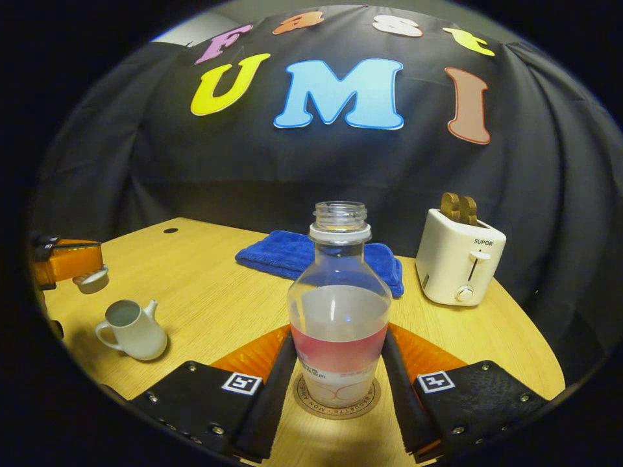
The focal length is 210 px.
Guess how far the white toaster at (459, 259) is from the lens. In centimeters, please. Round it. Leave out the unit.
25
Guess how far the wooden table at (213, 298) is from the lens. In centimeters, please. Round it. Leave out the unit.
30
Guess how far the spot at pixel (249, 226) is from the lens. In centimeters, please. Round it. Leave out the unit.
61
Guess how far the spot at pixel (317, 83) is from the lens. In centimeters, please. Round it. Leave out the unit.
42
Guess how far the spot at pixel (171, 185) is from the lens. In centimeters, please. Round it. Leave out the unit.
65
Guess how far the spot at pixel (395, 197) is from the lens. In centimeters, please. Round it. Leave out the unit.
45
